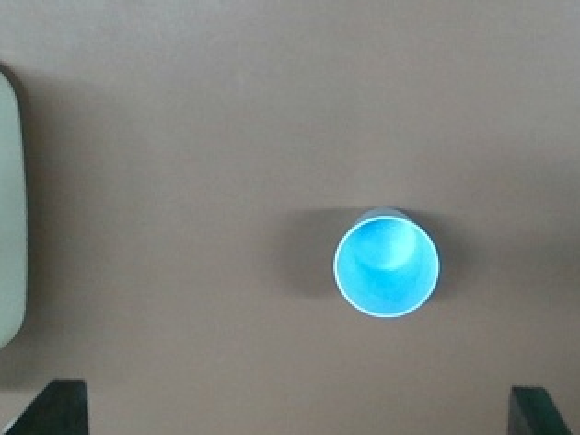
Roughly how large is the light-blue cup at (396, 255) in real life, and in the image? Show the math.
Physical span ≈ 8.6 cm
Opposite edges: (353, 305), (421, 227)
Span in pixels = sqrt((421 - 353)^2 + (305 - 227)^2) = 103 px
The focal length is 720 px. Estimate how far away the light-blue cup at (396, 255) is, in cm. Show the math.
Distance from the camera = focal length * physical span / span in pixels = 720 * 8.6 / 103 = 60.1 cm
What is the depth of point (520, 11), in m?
0.585
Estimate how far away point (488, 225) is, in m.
0.609
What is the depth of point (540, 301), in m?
0.619
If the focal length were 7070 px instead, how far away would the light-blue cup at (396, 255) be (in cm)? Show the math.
Distance from the camera = focal length * physical span / span in pixels = 7070 * 8.6 / 103 = 590.3 cm
